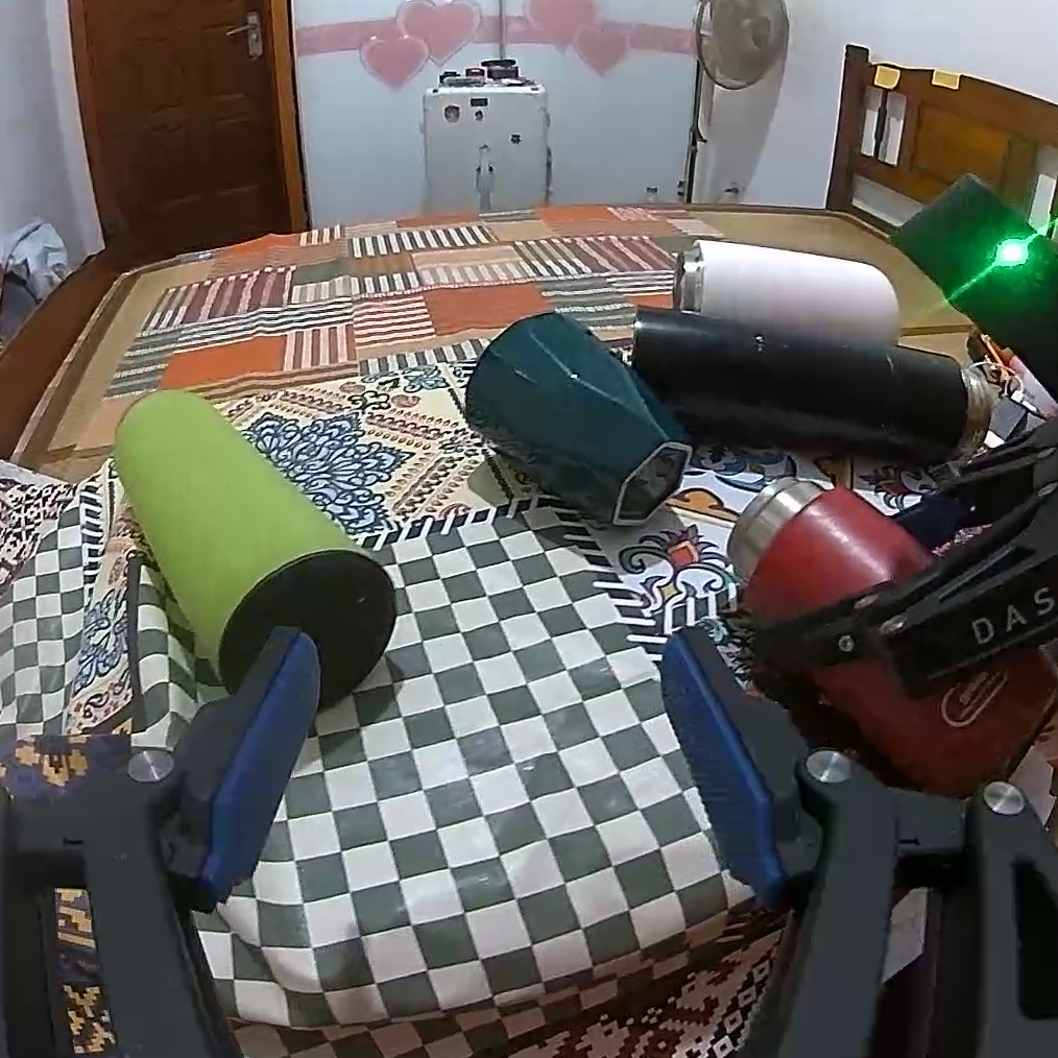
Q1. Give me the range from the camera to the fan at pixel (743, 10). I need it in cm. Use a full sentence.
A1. The fan at pixel (743, 10) is at a depth of 144.5 cm.

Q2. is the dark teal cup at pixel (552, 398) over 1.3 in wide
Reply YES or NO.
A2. YES

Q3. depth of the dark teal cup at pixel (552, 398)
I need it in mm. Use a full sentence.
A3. The distance from the camera to the dark teal cup at pixel (552, 398) is 266 mm.

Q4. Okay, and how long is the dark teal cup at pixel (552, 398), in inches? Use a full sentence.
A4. In the real world, the longest dimension of the dark teal cup at pixel (552, 398) is about 4.0 in.

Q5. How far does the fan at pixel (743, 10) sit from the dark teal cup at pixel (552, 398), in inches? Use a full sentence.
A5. The distance from the dark teal cup at pixel (552, 398) to the fan at pixel (743, 10) is 76.3 in.

